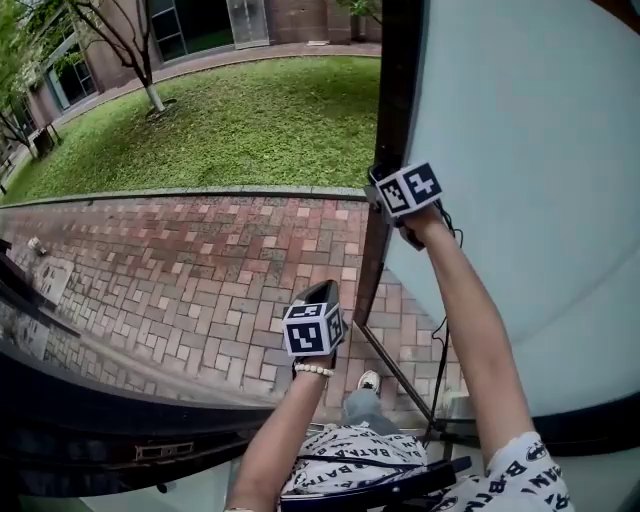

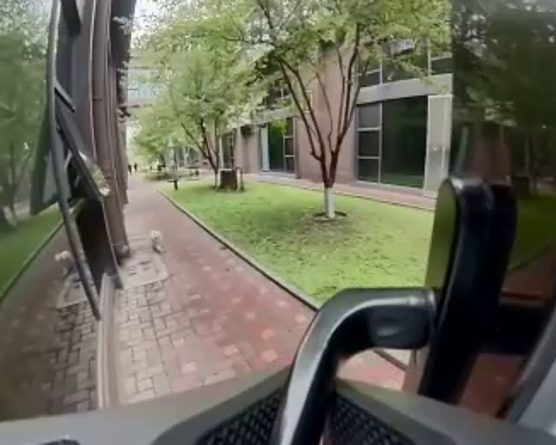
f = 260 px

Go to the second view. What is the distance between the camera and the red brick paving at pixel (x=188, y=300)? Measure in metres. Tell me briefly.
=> That's 2.2m.
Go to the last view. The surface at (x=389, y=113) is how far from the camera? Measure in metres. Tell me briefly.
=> 6.4m.
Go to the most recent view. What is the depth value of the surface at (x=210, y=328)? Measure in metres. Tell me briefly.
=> Around 1.8m.
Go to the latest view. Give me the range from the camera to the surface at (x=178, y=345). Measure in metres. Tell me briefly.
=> I'd estimate 1.7m.
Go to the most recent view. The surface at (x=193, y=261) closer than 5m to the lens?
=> yes
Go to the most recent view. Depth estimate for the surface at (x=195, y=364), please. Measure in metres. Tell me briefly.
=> The camera is 1.5m from the surface at (x=195, y=364).
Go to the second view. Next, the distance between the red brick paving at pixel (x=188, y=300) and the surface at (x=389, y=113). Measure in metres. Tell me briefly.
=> About 6.8m, straight-line.
